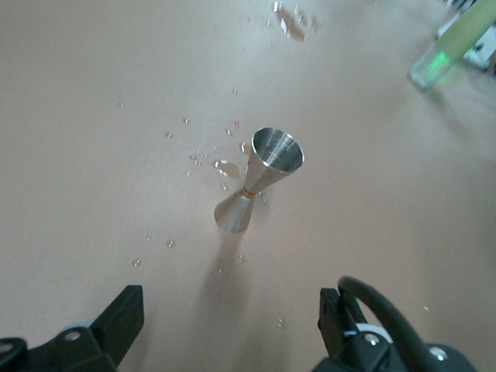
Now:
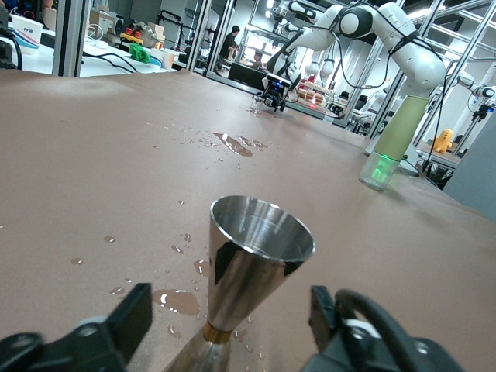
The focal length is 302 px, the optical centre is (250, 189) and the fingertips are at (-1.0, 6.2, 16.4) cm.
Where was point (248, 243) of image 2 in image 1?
[271, 152]
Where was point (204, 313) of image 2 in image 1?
[243, 178]
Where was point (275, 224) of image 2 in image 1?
[288, 145]
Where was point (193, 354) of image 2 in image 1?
[234, 200]
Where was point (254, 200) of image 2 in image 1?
[278, 130]
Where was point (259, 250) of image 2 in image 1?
[276, 157]
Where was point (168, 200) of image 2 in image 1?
[224, 89]
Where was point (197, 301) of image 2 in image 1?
[239, 170]
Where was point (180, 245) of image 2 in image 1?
[231, 130]
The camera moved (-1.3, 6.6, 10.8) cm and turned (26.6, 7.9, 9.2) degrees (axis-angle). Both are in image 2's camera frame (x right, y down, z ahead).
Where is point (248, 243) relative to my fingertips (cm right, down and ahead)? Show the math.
Match in image 1: (271, 152)
Lens distortion: small
With the camera's turn undone = (271, 152) rotated by (-26.6, -7.9, -9.2) degrees = (234, 297)
Disparity in y = 297 - 243 = 54 px
Pixels from centre = 297 - 189 = 108 px
Depth = (focal length * move down - pixels from centre * move ahead) / disparity = (302 * 6.6 - 108 * 10.8) / 54 = (1993.2 - 1166.4) / 54 = 826.8 / 54 = 15.3 cm
Right of the camera = (x - centre x) * depth / focal length = (248 - 250) * 15.3 / 302 = -0.1 cm
Down from the camera = (y - centre y) * depth / focal length = (243 - 189) * 15.3 / 302 = 2.7 cm
From the fingertips = (right, down, depth) - fingertips = (-0.1, 2.7, 15.3) - (-1.0, 6.2, 16.4) = (0.9, -3.5, -1.1) cm
If I closed now, would that point be between the fingertips? no
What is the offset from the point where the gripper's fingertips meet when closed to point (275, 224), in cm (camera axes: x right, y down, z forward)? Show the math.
Match in image 1: (288, 145)
Lens distortion: small
With the camera's turn undone = (288, 145) rotated by (-26.6, -7.9, -9.2) degrees = (250, 286)
Disparity in y = 286 - 224 = 62 px
Pixels from centre = 286 - 189 = 97 px
Depth = (focal length * move down - pixels from centre * move ahead) / disparity = (302 * 6.6 - 97 * 10.8) / 62 = (1993.2 - 1047.6) / 62 = 945.6 / 62 = 15.3 cm
Right of the camera = (x - centre x) * depth / focal length = (275 - 250) * 15.3 / 302 = 1.3 cm
Down from the camera = (y - centre y) * depth / focal length = (224 - 189) * 15.3 / 302 = 1.8 cm
From the fingertips = (right, down, depth) - fingertips = (1.3, 1.8, 15.3) - (-1.0, 6.2, 16.4) = (2.3, -4.4, -1.1) cm
If I closed now, would that point be between the fingertips? no
